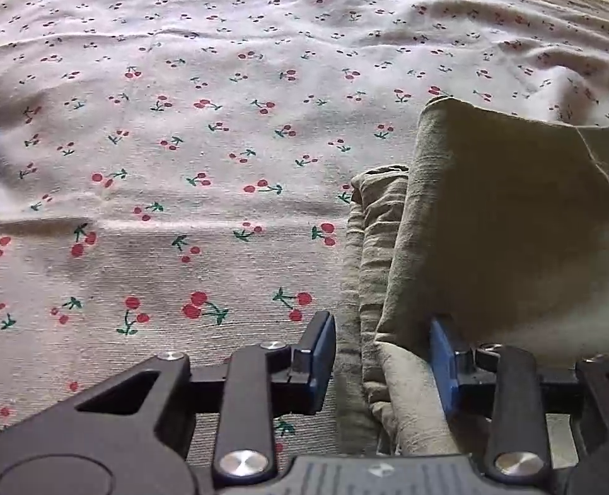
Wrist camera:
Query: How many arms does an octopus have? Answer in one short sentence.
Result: An octopus has eight arms.
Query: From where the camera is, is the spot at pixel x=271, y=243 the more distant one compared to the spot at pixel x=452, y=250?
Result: yep
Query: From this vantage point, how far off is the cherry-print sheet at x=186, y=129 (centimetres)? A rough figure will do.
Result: 26 centimeters
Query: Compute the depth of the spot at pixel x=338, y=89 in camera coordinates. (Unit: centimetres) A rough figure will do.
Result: 30 centimeters
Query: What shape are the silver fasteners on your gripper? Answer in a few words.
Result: Round, like small discs
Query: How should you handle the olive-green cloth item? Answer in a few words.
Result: Pinch a fold and lift gently
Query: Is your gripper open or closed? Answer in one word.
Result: Open
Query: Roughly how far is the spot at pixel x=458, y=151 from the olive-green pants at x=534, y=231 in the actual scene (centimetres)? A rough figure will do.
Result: 4 centimeters
